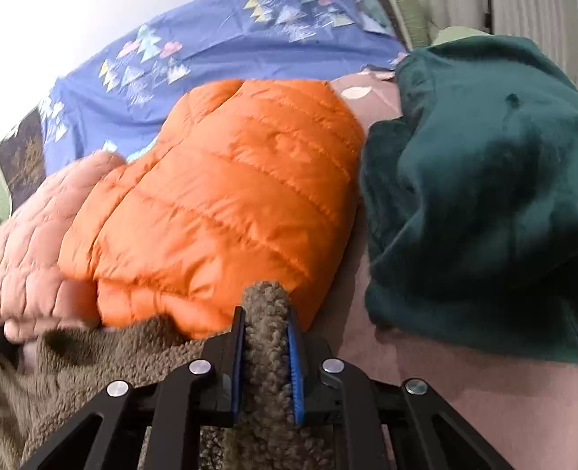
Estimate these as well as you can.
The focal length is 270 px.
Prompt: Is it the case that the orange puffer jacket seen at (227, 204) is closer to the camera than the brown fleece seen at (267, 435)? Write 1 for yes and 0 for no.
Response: 0

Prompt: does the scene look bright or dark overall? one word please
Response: bright

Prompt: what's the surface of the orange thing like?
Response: puffy with stitched quilted lines

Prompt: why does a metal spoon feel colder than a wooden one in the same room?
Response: metal conducts heat away from your hand faster than wood does.

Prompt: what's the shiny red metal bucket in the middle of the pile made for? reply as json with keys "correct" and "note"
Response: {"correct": false, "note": "there's no metal bucket in the middle, it's a puffy orange quilted fabric item"}

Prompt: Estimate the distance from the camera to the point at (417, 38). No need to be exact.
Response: The point at (417, 38) lies at roughly 80 cm from the camera.

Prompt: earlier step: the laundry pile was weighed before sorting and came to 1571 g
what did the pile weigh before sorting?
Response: the pile weighed 1571 g before sorting.

